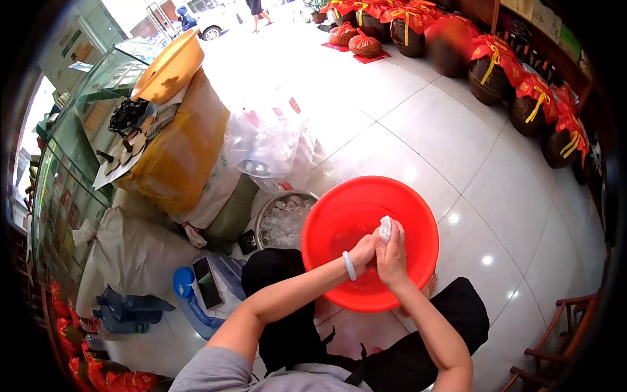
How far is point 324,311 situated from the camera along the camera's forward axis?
67.9 centimetres

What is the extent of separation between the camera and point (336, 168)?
0.961 metres

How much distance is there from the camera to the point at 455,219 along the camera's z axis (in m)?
0.687

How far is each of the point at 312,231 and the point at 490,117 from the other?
4.203 ft

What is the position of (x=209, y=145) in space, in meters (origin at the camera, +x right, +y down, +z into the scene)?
(-0.358, -0.177, 0.619)

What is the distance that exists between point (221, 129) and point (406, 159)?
82.5 centimetres

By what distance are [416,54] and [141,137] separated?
1.654 meters

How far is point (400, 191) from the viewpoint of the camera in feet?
1.677

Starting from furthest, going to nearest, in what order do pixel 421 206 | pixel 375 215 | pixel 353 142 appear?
1. pixel 353 142
2. pixel 375 215
3. pixel 421 206

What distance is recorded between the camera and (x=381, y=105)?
39.33 inches

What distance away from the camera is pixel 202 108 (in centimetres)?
53.5

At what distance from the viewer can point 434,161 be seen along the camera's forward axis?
0.834m

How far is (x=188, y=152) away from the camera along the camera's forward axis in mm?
510

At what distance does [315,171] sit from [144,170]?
73.6 cm

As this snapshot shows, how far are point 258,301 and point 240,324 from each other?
5.6 cm

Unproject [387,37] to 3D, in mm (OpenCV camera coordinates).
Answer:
(586, -1232, 1105)

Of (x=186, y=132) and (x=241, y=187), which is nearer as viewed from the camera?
(x=186, y=132)

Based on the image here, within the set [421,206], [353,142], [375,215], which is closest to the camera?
[421,206]

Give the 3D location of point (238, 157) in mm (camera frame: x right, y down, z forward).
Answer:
(-308, -163, 790)

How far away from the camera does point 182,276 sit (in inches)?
20.19

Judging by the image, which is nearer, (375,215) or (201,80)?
(201,80)

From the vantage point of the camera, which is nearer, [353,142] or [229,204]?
[229,204]

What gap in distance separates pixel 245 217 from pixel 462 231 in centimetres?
97.2
